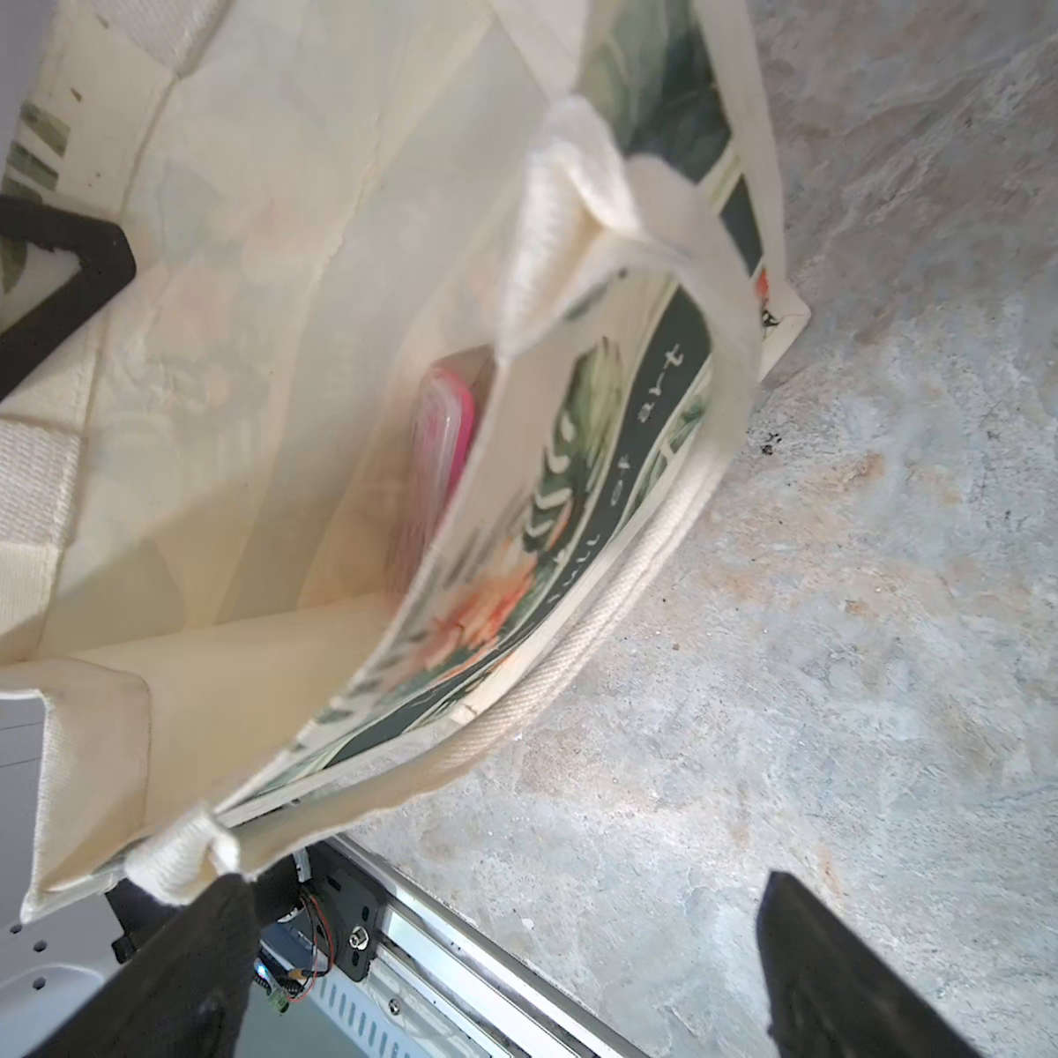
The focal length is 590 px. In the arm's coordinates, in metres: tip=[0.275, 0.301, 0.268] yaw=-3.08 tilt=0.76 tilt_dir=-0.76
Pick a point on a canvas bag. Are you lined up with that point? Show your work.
Canvas bag: at (390, 185)
Going straight down, the gripper lands at: (772, 689)
Error right in the image: about -0.120 m
Error up in the image: about 0.206 m
Image right, in the arm's axes = (cos(yaw), sin(yaw)) = (cos(-3.08), sin(-3.08)) = (-0.998, -0.062)
Image up, in the arm's axes = (-sin(yaw), cos(yaw)) = (0.062, -0.998)
Move = error right * image right + error up * image up = -0.120 * (-0.998, -0.062) + 0.206 * (0.062, -0.998) = (0.133, -0.198) m
New position = tip + move = (0.275, 0.301) + (0.133, -0.198) = (0.408, 0.103) m
Length of the move = sqrt(0.133^2 + (-0.198)^2) = 0.239 m
Lined up (within 0.02 m)? 0.239 >= 0.02, so no
